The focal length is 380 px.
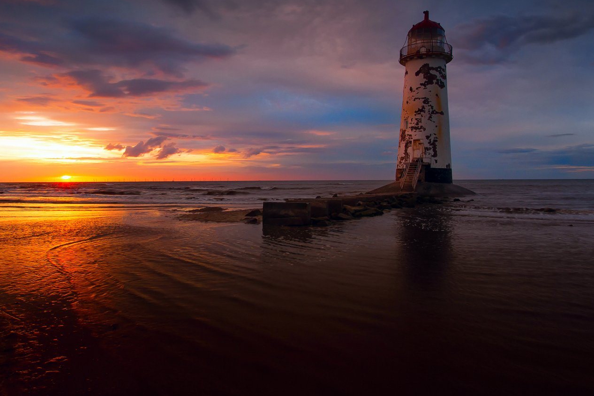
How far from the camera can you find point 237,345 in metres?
3.36

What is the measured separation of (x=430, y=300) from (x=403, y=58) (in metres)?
26.1

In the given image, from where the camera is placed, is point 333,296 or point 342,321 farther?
point 333,296

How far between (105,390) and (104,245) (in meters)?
6.61

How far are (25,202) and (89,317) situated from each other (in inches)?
1046

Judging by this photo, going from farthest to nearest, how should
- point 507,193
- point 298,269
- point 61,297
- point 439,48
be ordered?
point 507,193 > point 439,48 > point 298,269 > point 61,297

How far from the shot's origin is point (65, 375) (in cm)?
273

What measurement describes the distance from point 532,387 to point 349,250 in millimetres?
5158

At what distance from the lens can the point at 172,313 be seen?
4.08 m

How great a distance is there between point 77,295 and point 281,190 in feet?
172

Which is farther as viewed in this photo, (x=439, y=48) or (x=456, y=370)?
(x=439, y=48)

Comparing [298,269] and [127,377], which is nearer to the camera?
[127,377]

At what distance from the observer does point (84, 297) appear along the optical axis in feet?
15.1

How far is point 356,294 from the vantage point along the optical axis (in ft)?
16.3

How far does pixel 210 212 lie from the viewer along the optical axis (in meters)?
16.4

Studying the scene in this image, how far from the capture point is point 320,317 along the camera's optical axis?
4.10 metres

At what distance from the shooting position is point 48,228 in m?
11.0

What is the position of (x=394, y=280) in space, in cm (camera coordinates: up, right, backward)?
(-119, 139, -571)

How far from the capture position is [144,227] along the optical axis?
38.1 ft

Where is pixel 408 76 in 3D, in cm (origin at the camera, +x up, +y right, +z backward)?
(860, 768, -2724)

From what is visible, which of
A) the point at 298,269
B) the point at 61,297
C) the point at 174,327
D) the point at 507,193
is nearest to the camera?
the point at 174,327

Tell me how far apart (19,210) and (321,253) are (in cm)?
1795

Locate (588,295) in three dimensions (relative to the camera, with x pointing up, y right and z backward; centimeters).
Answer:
(-121, 361, -514)
